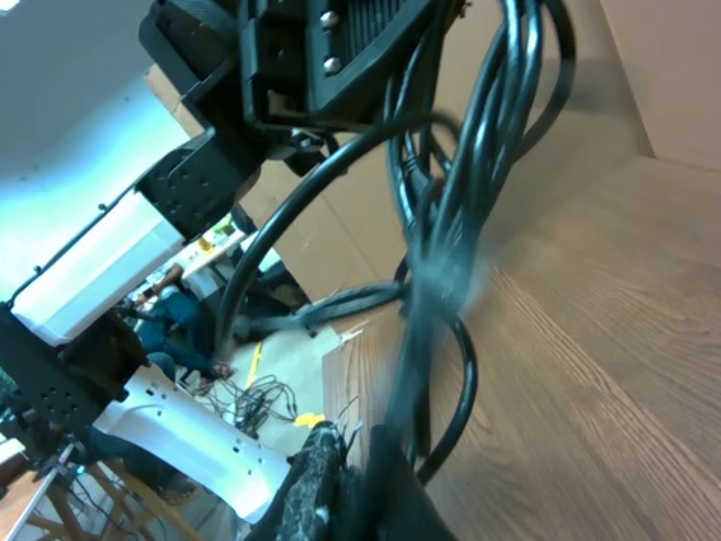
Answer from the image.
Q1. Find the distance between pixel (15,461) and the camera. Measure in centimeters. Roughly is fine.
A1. roughly 176 centimeters

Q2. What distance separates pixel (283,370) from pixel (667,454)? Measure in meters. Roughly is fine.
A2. roughly 2.80 meters

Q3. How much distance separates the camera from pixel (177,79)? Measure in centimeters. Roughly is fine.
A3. roughly 31 centimeters

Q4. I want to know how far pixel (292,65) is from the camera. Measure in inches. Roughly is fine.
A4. roughly 9 inches

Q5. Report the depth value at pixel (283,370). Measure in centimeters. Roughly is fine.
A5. roughly 313 centimeters

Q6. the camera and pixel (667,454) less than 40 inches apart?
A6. yes

